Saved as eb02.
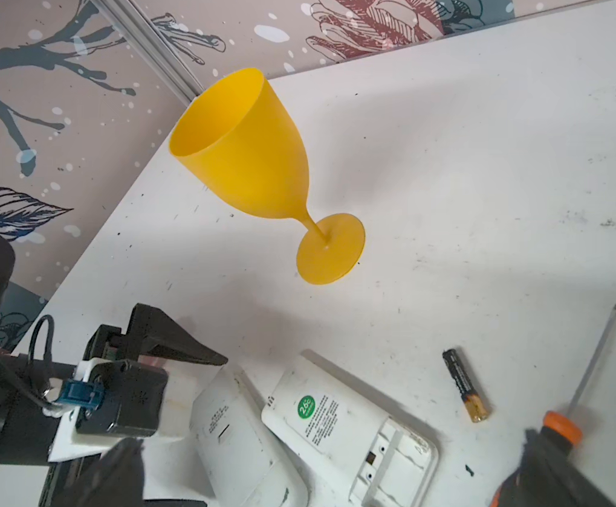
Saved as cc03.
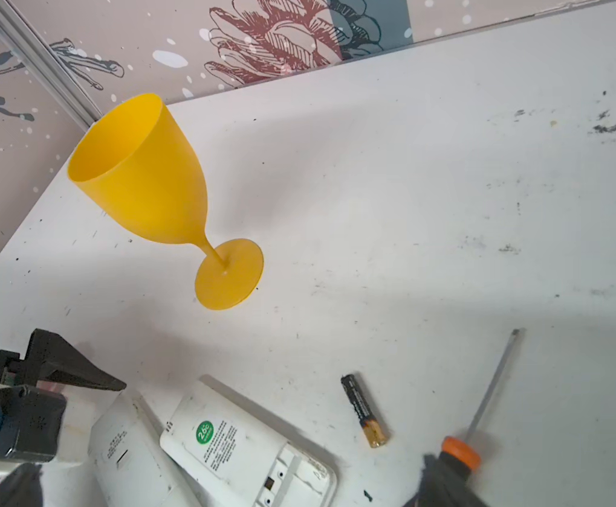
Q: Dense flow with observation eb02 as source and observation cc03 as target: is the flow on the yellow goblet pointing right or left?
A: left
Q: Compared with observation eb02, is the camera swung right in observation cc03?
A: yes
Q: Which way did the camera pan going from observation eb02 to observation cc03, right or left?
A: right
